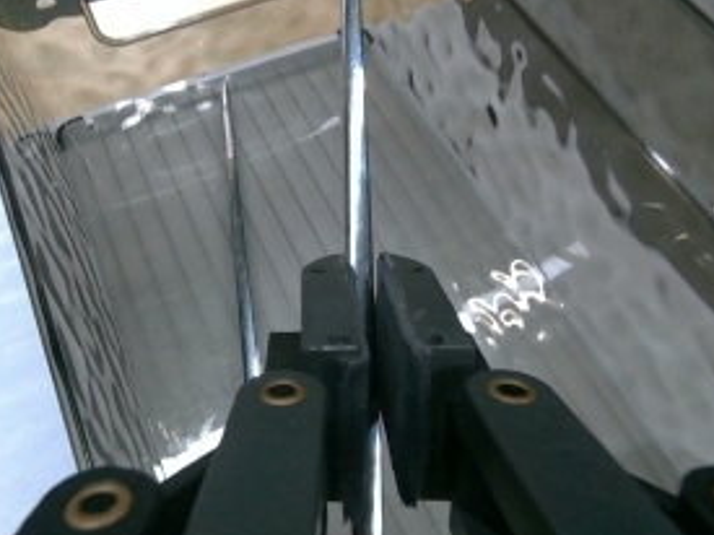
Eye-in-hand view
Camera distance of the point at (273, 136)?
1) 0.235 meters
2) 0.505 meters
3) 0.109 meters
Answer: 1) 0.235 meters
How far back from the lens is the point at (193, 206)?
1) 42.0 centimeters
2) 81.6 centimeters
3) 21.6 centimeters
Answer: 3) 21.6 centimeters
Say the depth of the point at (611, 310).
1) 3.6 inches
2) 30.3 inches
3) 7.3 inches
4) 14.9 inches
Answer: 3) 7.3 inches
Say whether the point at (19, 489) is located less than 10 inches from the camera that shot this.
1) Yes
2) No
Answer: 1) Yes
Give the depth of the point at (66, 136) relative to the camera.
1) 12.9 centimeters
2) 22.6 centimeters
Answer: 2) 22.6 centimeters
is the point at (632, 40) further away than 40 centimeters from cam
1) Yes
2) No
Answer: 2) No
